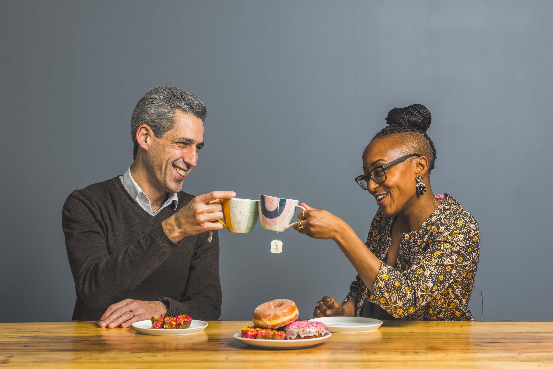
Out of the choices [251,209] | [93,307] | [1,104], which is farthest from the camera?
[1,104]

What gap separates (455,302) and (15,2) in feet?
10.3

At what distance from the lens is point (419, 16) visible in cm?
304

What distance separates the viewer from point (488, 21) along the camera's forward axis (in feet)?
9.88

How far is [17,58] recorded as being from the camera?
9.65ft

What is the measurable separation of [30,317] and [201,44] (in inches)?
80.8

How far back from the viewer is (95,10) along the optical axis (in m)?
3.00

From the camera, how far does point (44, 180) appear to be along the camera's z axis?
2.90 m

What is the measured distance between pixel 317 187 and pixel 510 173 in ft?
4.10

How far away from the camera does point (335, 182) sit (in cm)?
299

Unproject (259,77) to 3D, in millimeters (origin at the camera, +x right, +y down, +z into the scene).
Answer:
(-114, -717, 3033)

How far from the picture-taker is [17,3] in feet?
9.72

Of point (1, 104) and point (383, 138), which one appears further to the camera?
point (1, 104)

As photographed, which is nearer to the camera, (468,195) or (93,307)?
(93,307)

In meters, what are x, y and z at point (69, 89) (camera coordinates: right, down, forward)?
(-1.35, -0.62, 2.96)

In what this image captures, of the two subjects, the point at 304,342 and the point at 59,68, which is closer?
the point at 304,342

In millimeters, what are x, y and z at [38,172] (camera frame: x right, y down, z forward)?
(-1521, -78, 2906)

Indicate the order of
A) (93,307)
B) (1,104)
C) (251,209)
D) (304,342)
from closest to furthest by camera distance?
1. (304,342)
2. (251,209)
3. (93,307)
4. (1,104)

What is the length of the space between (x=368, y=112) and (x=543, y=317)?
1729 millimetres

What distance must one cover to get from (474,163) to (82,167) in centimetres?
254

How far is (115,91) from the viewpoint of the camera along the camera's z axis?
2971 millimetres

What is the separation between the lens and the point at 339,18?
3.06 meters

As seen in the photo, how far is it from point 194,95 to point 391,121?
0.98 m
